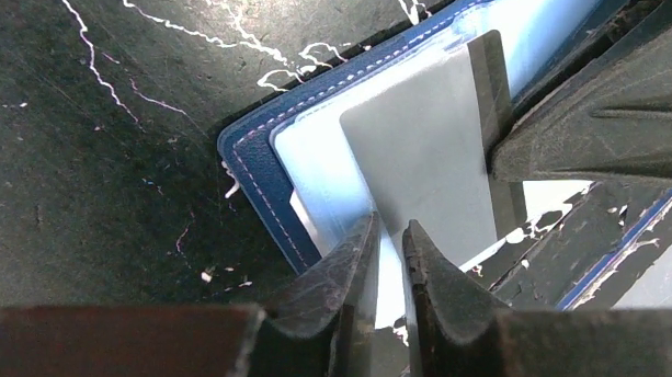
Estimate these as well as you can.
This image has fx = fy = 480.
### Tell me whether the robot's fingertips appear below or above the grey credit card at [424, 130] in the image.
below

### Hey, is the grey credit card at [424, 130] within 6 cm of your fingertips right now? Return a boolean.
true

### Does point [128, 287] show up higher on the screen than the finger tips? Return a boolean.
false

